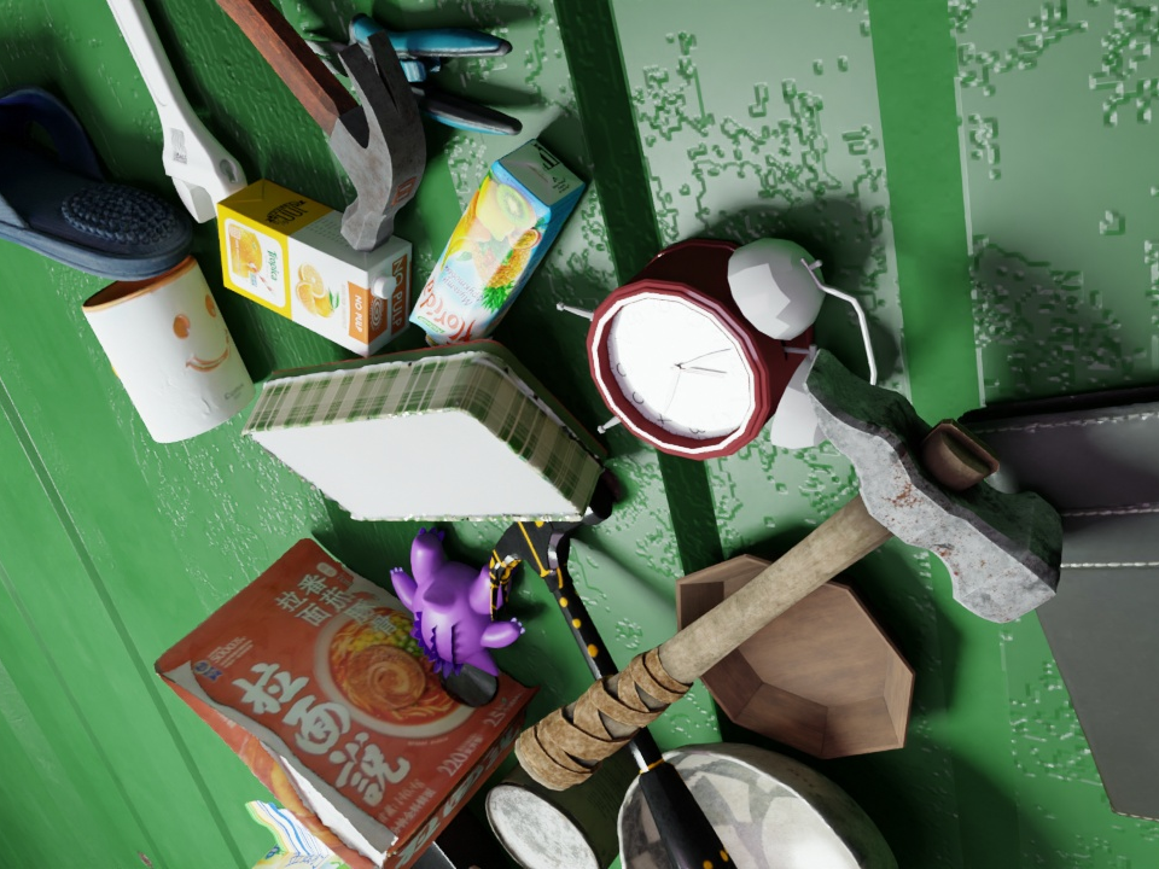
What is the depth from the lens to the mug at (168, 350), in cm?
76.2
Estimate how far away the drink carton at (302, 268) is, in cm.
65.1
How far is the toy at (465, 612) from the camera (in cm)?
73.6
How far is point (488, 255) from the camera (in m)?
0.544
